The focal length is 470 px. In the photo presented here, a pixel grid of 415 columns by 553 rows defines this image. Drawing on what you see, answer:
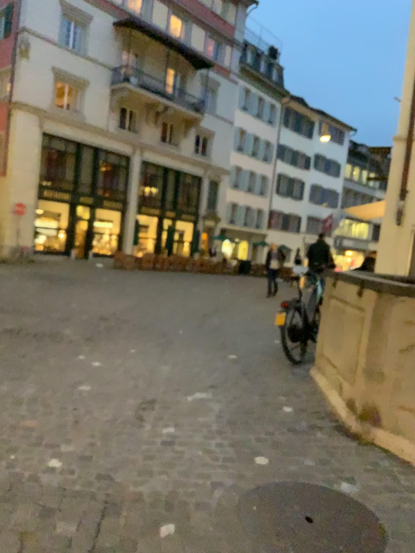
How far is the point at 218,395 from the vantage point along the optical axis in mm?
3947

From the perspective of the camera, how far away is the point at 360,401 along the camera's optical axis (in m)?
3.39

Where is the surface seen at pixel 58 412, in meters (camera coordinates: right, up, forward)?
(-1.05, -1.01, 3.29)

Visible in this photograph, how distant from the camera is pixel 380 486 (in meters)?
2.62

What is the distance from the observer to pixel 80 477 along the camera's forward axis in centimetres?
250

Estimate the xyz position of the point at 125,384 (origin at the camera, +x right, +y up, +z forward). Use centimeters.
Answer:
(-70, -99, 403)

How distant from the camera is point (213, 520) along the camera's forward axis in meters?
2.22

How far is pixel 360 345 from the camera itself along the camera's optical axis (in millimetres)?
3467

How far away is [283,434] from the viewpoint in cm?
323

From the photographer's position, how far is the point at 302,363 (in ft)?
16.2

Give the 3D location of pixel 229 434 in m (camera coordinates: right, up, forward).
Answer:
(0.15, -1.12, 3.18)

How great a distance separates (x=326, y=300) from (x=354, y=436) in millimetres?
1451

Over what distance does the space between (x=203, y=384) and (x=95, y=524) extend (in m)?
2.13

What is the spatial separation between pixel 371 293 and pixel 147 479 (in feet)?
6.46

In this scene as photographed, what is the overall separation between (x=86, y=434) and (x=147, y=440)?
1.29 ft

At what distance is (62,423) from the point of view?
313cm
